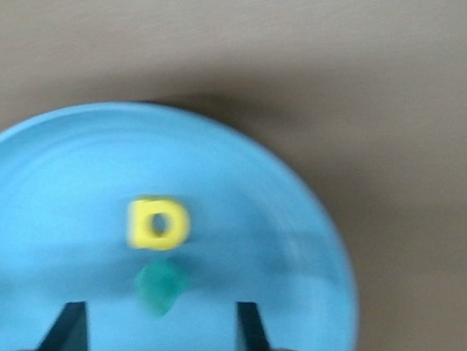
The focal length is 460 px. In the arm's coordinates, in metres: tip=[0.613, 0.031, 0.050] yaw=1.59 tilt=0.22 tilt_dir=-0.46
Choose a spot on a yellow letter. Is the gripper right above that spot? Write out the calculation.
Yellow letter: at (144, 209)
Spot straight below the gripper: (178, 254)
Gap right in the picture ≈ -0.014 m
Gap up in the picture ≈ 0.025 m
Picture right, in the arm's axes = (cos(yaw), sin(yaw)) = (cos(1.59), sin(1.59)) = (-0.019, 1.000)
Picture up, in the arm's axes = (-sin(yaw), cos(yaw)) = (-1.000, -0.019)
Move = gap right · picture right + gap up · picture up = -0.014 · (-0.019, 1.000) + 0.025 · (-1.000, -0.019) = (-0.025, -0.014) m
New position = tip + move = (0.613, 0.031) + (-0.025, -0.014) = (0.588, 0.017) m
Distance to move = √((-0.025)² + (-0.014)²) = 0.029 m
Lined up (within 0.02 m)? 0.029 ≥ 0.02, so no
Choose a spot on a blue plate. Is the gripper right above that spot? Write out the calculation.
Blue plate: at (27, 223)
Spot straight below the gripper: (178, 254)
Gap right in the picture ≈ -0.072 m
Gap up in the picture ≈ 0.014 m
Picture right, in the arm's axes = (cos(yaw), sin(yaw)) = (cos(1.59), sin(1.59)) = (-0.019, 1.000)
Picture up, in the arm's axes = (-sin(yaw), cos(yaw)) = (-1.000, -0.019)
Move = gap right · picture right + gap up · picture up = -0.072 · (-0.019, 1.000) + 0.014 · (-1.000, -0.019) = (-0.013, -0.072) m
New position = tip + move = (0.613, 0.031) + (-0.013, -0.072) = (0.600, -0.041) m
Distance to move = √((-0.013)² + (-0.072)²) = 0.073 m
Lined up (within 0.02 m)? 0.073 ≥ 0.02, so no
